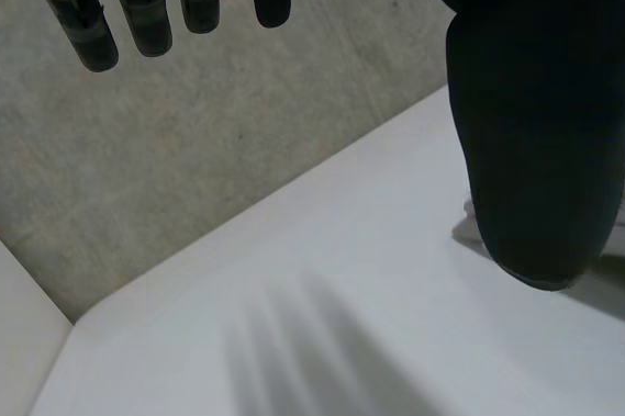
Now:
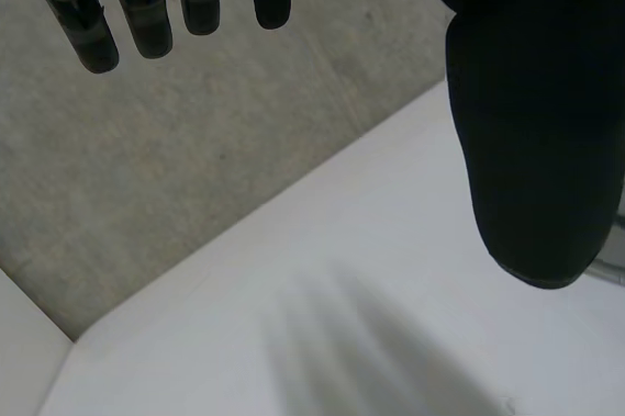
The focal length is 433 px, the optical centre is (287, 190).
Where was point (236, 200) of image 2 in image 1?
[251, 182]
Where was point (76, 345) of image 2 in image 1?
[75, 327]
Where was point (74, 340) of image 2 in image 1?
[73, 322]
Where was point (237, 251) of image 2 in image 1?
[257, 231]
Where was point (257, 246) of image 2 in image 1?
[280, 225]
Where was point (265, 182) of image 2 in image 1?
[281, 166]
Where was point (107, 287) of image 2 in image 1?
[110, 266]
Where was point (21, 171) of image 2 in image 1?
[29, 138]
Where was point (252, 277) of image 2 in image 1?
[279, 252]
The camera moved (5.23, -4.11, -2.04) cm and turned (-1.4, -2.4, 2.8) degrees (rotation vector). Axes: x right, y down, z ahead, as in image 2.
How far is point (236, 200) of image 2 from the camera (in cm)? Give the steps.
Match in image 1: (251, 182)
Lens distortion: small
With the camera's turn undone = (251, 182) rotated by (1.4, 2.4, -2.8) degrees = (269, 173)
Shift in x = 269 - 236 = 33 px
Pixels from centre = 269 - 287 = -18 px
Depth = (focal length × move right - pixels from centre × move ahead) / shift = (433 × 5.23 - (-18) × (-2.04)) / 33 = (2264.59 - 36.72) / 33 = 2227.87 / 33 = 67.5 cm
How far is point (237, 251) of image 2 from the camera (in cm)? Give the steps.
Match in image 1: (257, 231)
Lens distortion: small
With the camera's turn undone = (257, 231) rotated by (1.4, 2.4, -2.8) degrees = (277, 221)
Shift in x = 277 - 237 = 40 px
Pixels from centre = 277 - 287 = -10 px
Depth = (focal length × move right - pixels from centre × move ahead) / shift = (433 × 5.23 - (-10) × (-2.04)) / 40 = (2264.59 - 20.4) / 40 = 2244.19 / 40 = 56.1 cm
